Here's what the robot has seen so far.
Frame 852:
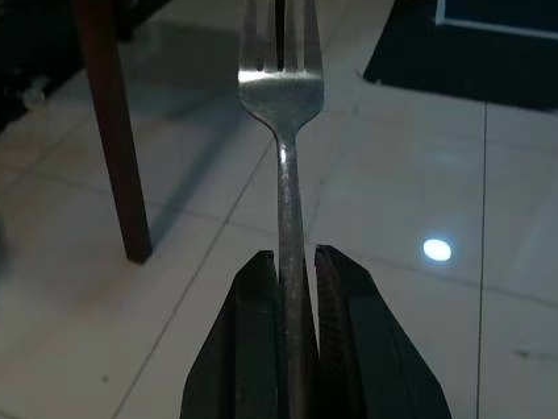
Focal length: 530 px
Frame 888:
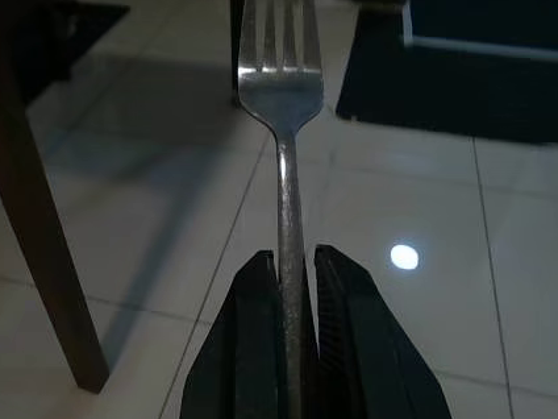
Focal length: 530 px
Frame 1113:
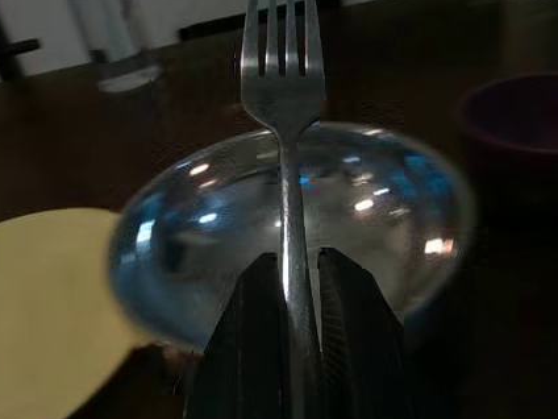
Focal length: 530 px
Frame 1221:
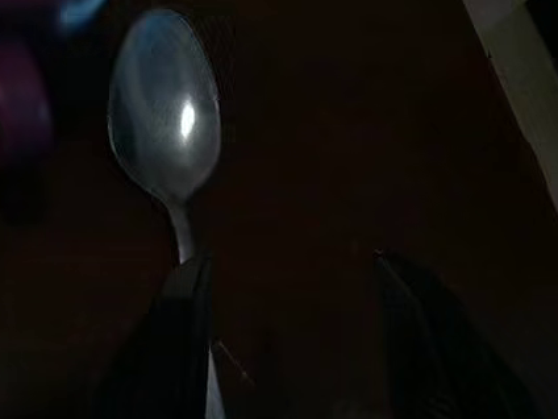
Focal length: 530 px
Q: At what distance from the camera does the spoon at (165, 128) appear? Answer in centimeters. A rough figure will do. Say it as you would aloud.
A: seventeen centimetres
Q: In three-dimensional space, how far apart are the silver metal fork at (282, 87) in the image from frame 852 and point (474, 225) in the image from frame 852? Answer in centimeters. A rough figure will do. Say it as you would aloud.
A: one hundred eighteen centimetres
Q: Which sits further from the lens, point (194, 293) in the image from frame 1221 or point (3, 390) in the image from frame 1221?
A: point (3, 390) in the image from frame 1221
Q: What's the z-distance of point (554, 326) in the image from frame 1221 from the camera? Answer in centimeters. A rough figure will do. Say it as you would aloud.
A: twenty-seven centimetres
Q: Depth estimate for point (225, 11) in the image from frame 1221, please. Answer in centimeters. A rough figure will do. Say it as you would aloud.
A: twenty-four centimetres
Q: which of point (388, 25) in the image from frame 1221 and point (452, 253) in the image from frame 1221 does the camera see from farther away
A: point (388, 25) in the image from frame 1221
